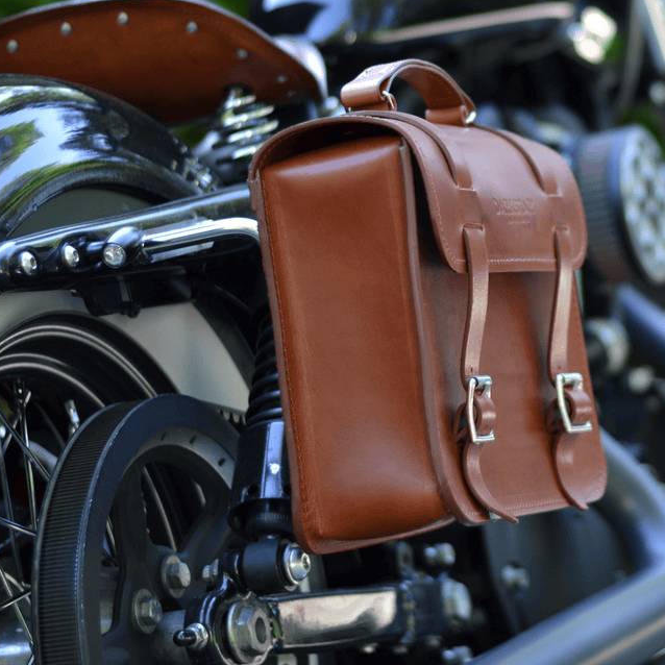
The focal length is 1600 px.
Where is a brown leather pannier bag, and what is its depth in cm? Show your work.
Pixel: (424, 319)
Edges: (387, 65), (458, 519)
Apparent span = sqrt((458 - 387)**2 + (519 - 65)**2) = 460 px
Physical span ~ 34.0 cm
Distance from the camera = focal length * physical span / apparent span = 1600 * 34.0 / 460 = 118.3 cm
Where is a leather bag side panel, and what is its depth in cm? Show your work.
Pixel: (349, 342)
Edges: (334, 148), (365, 542)
Apparent span = sqrt((365 - 334)**2 + (542 - 148)**2) = 395 px
Physical span ~ 29.0 cm
Distance from the camera = focal length * physical span / apparent span = 1600 * 29.0 / 395 = 117.5 cm
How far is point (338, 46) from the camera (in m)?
1.596
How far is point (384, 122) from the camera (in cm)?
117.4
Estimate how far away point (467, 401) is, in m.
1.178
